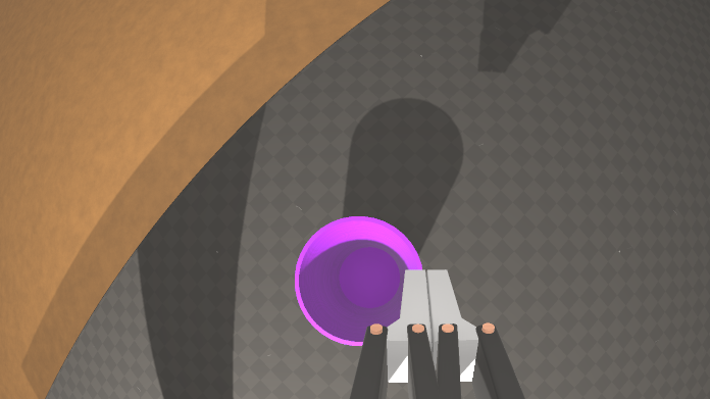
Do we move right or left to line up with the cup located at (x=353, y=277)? left
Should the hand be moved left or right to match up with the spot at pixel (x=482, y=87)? right
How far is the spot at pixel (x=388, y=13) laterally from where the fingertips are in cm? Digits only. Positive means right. -3.0
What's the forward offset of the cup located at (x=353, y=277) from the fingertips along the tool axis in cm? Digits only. 12.7
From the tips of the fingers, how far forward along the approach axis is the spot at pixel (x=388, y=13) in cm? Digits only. 26.5
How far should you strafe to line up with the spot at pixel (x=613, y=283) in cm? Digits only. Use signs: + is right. 20.2
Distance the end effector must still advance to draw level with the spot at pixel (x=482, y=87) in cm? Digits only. 22.1
